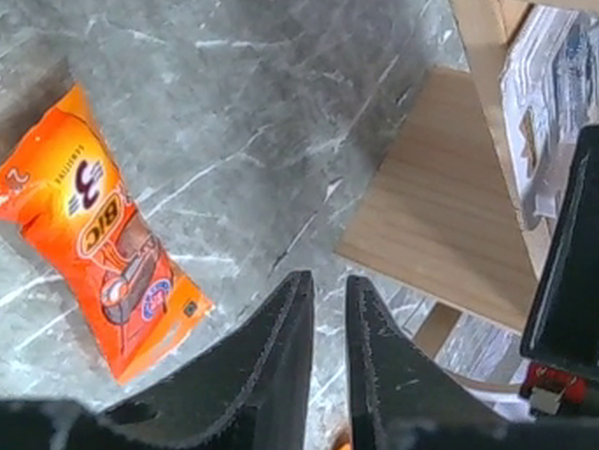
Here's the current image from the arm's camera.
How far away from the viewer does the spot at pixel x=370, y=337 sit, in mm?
105 millimetres

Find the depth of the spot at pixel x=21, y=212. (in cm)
30.2 centimetres

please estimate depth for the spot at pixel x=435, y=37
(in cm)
60.3 centimetres

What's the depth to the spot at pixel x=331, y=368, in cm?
65.3 centimetres

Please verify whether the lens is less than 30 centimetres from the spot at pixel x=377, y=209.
no

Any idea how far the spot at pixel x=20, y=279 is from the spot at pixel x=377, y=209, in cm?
31.4 centimetres

